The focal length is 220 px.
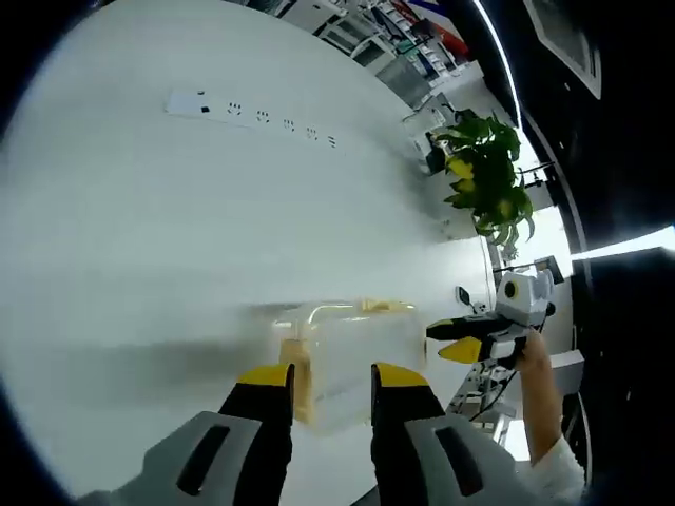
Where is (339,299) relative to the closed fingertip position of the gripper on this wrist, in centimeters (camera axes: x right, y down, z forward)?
(1.0, -0.3, 14.5)

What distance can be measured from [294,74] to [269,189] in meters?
0.302

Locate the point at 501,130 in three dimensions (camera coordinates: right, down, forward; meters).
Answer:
(0.406, -0.316, 0.351)

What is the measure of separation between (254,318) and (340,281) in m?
0.121

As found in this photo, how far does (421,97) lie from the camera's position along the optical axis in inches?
67.11

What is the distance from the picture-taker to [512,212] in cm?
39.5

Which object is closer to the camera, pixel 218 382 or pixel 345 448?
pixel 218 382

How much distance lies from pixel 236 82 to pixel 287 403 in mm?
373

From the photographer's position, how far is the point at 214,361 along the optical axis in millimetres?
156

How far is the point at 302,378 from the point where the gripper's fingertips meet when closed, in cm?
3.7

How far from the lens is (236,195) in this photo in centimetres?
20.6

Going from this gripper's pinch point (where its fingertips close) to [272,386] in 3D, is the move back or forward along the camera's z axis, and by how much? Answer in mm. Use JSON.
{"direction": "back", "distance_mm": 44}

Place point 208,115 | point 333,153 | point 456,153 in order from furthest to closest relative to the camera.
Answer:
point 456,153 → point 333,153 → point 208,115

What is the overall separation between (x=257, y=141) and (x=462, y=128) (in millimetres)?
499

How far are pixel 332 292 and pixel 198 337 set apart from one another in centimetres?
16.0

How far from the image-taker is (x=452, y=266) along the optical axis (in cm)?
62.7

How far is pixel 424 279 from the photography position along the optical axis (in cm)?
45.1

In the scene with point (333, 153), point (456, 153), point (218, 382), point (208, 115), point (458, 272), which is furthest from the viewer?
point (458, 272)

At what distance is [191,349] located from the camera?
14.5 cm

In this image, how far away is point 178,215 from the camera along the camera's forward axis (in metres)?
0.161

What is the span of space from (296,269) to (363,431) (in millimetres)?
243

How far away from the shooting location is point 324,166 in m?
0.308

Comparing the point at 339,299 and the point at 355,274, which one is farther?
the point at 355,274

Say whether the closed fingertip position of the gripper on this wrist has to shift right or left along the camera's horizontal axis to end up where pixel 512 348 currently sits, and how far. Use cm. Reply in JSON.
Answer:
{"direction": "right", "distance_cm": 21.3}

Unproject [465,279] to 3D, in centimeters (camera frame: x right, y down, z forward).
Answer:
(48.4, 6.8, 71.2)

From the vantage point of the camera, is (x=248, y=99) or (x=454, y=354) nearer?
(x=454, y=354)

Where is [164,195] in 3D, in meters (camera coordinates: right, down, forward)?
(-0.153, -0.059, 0.152)
